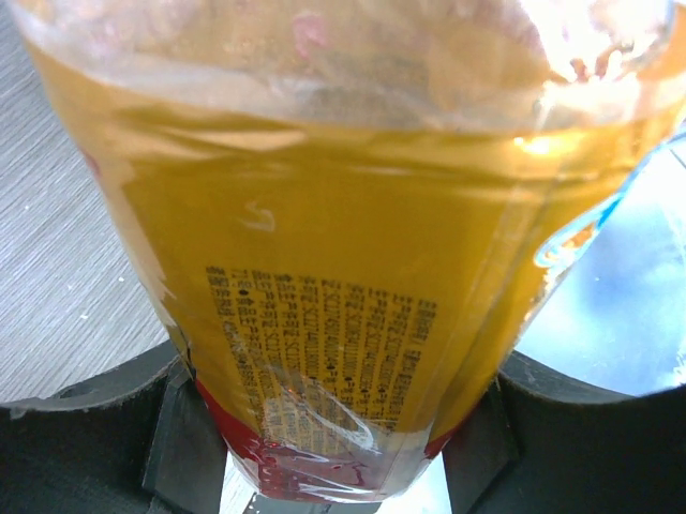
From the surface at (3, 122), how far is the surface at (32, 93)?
Best guess: 0.030m.
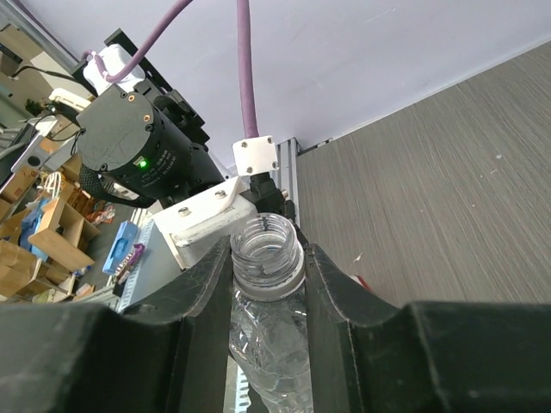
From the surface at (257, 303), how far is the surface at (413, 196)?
Best guess: 0.477m.
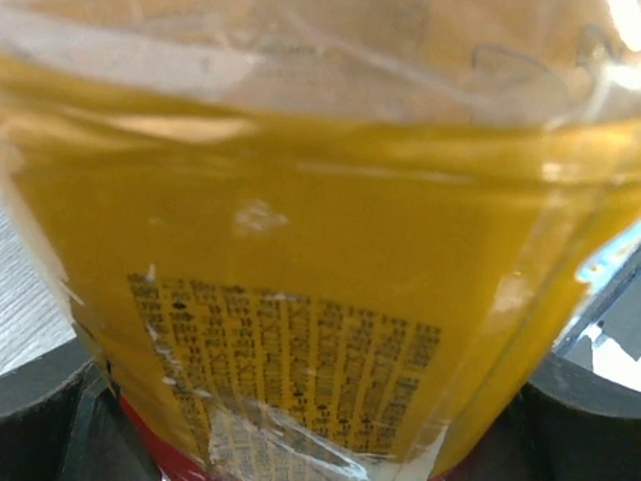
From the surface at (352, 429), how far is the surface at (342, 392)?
Best guess: 0.011m.
